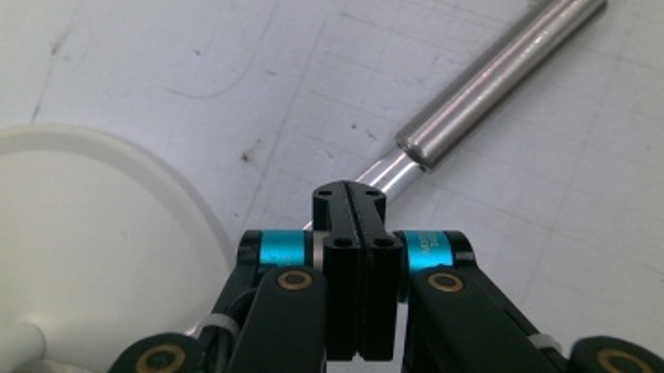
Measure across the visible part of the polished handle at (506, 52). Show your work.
True size ≈ 2.0 cm
Edge pixels: (495, 41), (526, 74)
Apparent size = √((526 - 495)² + (74 - 41)²) = 45 px
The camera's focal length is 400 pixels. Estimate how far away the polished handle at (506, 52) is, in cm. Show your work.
Distance from the camera = focal length × true size / apparent size = 400 × 2.0 / 45 = 17.8 cm
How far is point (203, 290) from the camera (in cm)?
18.3
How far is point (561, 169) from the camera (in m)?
0.173
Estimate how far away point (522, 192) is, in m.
0.174
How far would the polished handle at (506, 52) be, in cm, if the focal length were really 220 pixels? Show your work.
Distance from the camera = focal length × true size / apparent size = 220 × 2.0 / 45 = 9.8 cm
